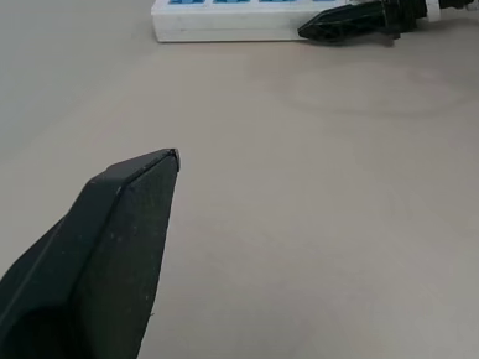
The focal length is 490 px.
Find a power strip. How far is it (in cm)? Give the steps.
Position in the image: (213, 10)
Endpoints: (152, 13), (328, 9)
Apparent size = √((328 − 152)² + (13 − 9)²) = 176 px
Physical size ≈ 15.7 cm
Depth = focal length × physical size / apparent size = 490 × 15.7 / 176 = 43.7 cm
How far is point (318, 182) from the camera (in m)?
0.317
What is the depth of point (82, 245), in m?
0.065
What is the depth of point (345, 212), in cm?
30.0
